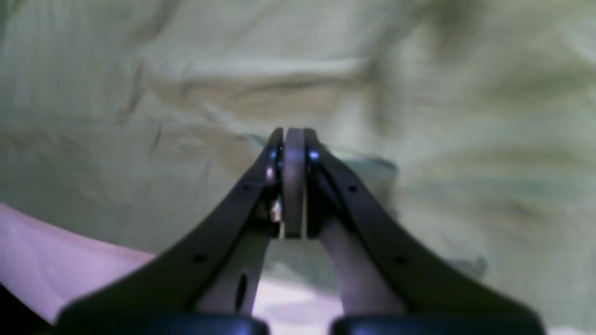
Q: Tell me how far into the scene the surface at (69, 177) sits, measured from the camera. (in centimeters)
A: 25.4 cm
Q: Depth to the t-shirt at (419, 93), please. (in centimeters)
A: 16.3 cm
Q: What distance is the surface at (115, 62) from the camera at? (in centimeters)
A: 21.7 cm
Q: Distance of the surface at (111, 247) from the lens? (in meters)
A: 0.258 m
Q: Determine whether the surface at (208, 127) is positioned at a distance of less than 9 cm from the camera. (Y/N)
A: N
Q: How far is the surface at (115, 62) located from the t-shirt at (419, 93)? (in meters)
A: 0.245 m
